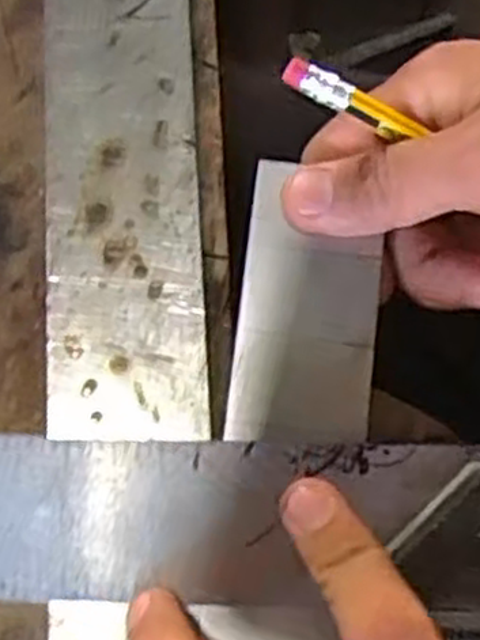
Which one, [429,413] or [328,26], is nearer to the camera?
[429,413]

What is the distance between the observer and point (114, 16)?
297mm

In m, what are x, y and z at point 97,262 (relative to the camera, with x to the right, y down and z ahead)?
(-0.041, -0.017, 0.280)

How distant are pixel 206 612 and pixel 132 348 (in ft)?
0.240

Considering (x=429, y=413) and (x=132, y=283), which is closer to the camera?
(x=132, y=283)

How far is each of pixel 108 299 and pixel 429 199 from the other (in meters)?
0.094

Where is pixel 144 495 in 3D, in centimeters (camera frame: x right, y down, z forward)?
(-2.5, 4.6, 25.9)

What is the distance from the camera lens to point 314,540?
24.7 centimetres

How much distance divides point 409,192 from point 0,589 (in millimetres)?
150

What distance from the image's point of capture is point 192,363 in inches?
10.83

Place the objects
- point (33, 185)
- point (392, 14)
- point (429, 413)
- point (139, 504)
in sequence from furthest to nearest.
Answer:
point (392, 14)
point (429, 413)
point (33, 185)
point (139, 504)

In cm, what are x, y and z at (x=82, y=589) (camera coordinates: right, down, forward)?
(-4.2, 7.1, 25.9)

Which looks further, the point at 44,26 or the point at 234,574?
the point at 44,26

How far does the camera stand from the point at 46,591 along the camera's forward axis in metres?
0.258

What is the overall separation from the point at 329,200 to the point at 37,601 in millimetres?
134

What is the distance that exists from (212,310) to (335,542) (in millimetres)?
75

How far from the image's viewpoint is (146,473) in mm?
259

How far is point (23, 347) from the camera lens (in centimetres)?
27.6

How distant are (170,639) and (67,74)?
6.54 inches

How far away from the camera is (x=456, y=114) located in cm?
25.9

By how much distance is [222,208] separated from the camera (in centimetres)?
28.7

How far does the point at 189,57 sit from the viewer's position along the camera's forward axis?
11.61 inches

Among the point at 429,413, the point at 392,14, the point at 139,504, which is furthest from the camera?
the point at 392,14
